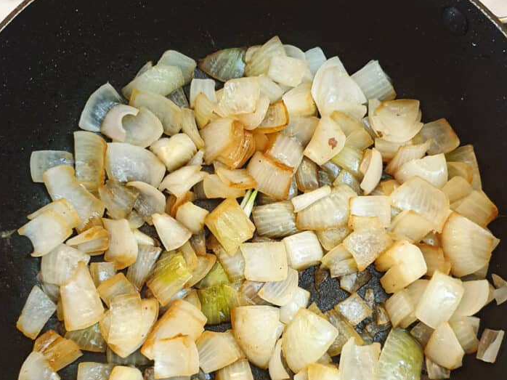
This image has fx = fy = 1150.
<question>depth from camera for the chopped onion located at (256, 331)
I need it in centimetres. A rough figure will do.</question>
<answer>approximately 48cm</answer>
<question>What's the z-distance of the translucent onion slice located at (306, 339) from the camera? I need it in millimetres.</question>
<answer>approximately 475mm</answer>
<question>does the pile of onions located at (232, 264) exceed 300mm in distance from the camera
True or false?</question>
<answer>true</answer>
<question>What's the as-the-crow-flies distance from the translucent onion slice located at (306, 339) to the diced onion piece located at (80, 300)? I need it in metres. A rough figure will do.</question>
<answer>approximately 0.10m</answer>
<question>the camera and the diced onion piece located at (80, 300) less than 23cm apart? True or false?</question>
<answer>false</answer>
